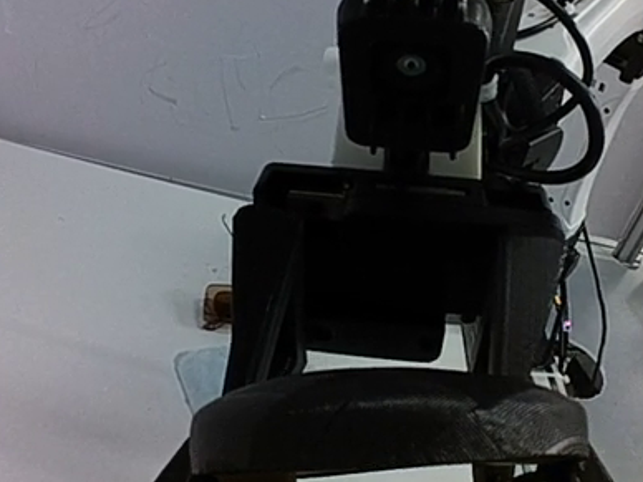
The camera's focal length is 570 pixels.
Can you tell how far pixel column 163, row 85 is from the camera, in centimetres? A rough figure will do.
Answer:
74 cm
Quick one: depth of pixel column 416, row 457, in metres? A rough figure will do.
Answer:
0.06 m
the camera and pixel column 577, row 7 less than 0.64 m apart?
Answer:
yes
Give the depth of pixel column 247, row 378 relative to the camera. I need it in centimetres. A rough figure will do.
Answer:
14 cm
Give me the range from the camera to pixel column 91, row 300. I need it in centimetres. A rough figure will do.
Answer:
57 cm
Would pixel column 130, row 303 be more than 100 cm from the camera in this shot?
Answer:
no
